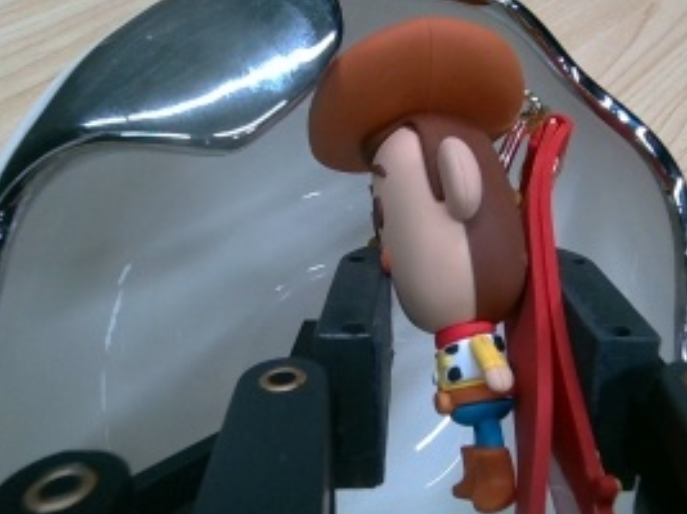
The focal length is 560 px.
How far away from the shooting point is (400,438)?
16.9cm

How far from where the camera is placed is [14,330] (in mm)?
77

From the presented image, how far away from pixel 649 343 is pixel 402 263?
0.128 ft

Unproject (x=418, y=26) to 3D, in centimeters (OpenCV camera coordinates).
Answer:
(1.2, -3.7, 8.9)

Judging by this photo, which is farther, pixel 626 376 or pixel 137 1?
pixel 137 1

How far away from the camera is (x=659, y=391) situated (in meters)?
0.065

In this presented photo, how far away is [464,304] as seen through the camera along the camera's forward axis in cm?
8.6

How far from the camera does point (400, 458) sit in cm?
16.6

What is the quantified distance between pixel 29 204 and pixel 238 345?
0.368 ft

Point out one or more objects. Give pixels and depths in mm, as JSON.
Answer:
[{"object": "cowboy figurine", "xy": [446, 209], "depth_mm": 89}, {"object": "silver bowl", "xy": [181, 93], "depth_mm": 73}]

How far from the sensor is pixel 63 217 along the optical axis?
79 millimetres

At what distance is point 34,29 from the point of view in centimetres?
24.2

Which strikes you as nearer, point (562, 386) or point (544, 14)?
point (562, 386)

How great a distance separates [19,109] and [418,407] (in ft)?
0.602

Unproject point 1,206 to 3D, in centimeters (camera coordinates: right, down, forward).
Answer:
(-4.2, -0.6, 7.3)

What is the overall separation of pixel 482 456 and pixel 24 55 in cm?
24.0

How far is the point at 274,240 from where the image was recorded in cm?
19.6

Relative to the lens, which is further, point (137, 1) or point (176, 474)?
point (137, 1)
